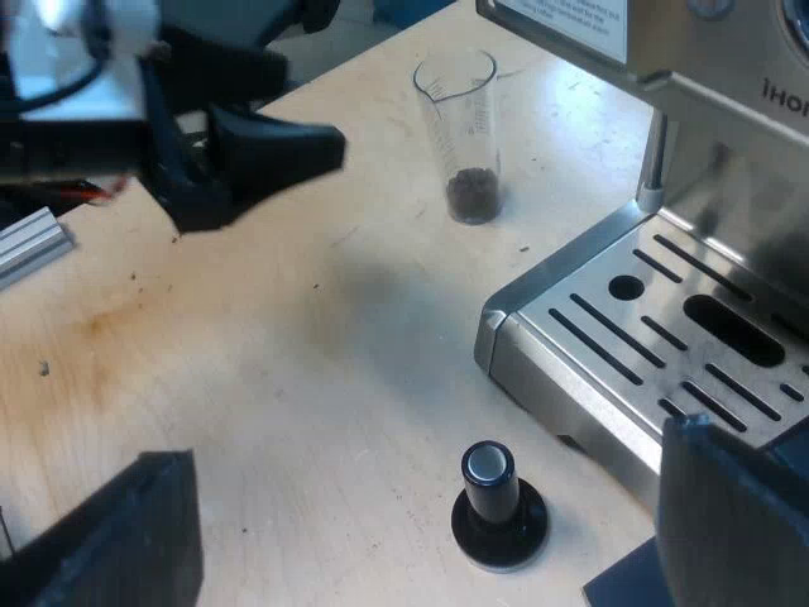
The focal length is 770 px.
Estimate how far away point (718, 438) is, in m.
0.099
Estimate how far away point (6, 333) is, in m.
0.568
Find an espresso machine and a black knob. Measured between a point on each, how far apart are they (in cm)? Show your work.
Espresso machine: at (666, 315), depth ≈ 40.6 cm
Black knob: at (498, 512), depth ≈ 37.1 cm
Gap across the image ≈ 13.2 cm
Depth gap = 40.6 − 37.1 = 3.5 cm
Distance = √(gap across the image² + depth gap²) = √(13.2² + 3.5²) = 13.7 cm
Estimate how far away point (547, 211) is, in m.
0.549
